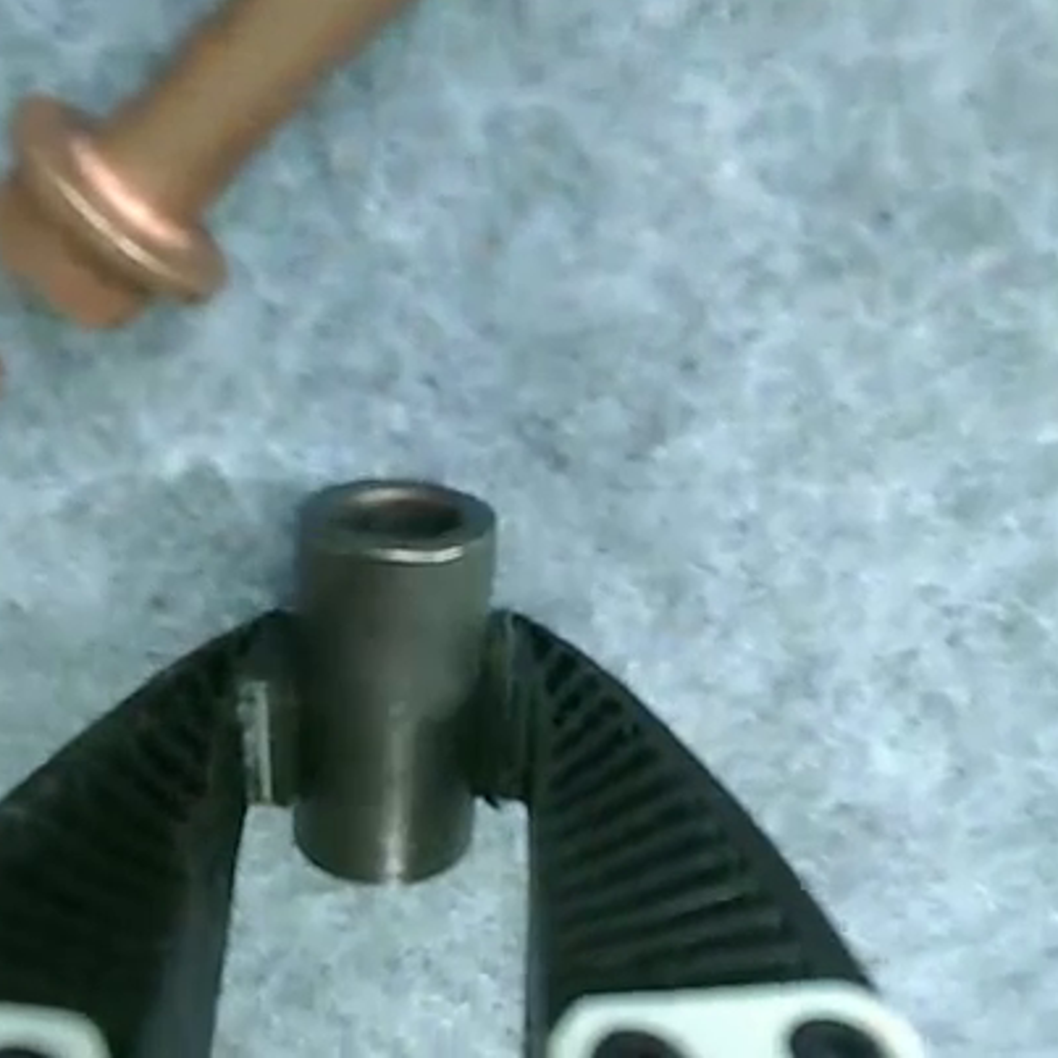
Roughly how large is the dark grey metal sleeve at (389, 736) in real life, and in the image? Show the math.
True size ~ 3.8 cm
Opposite edges: (383, 882), (400, 480)
Size in pixels = sqrt((400 - 383)**2 + (882 - 480)**2) = 402 px
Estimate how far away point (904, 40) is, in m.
0.094
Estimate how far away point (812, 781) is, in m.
0.128
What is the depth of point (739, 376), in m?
0.107
